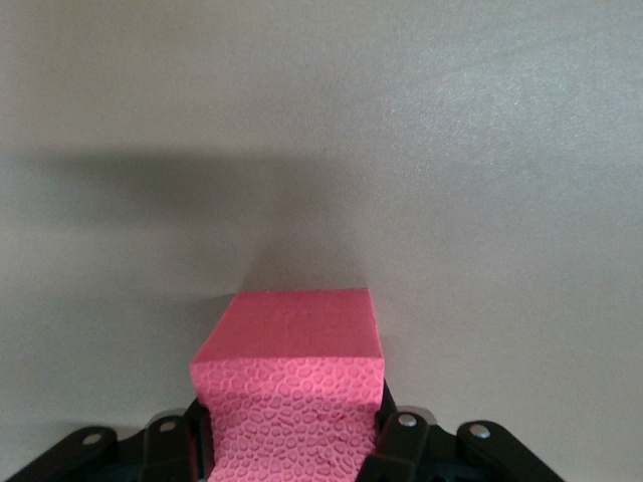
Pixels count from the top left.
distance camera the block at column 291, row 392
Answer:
11.7 cm
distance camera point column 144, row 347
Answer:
18.3 cm
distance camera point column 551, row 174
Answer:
16.0 cm
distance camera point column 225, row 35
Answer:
14.8 cm
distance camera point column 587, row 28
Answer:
14.6 cm
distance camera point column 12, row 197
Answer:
16.8 cm
